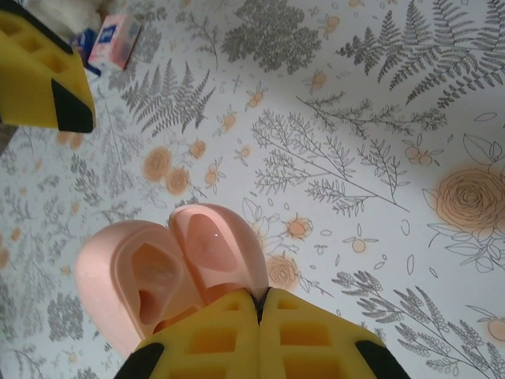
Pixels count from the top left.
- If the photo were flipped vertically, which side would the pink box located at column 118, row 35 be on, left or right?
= left
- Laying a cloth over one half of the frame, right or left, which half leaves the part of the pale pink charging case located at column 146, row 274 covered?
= left
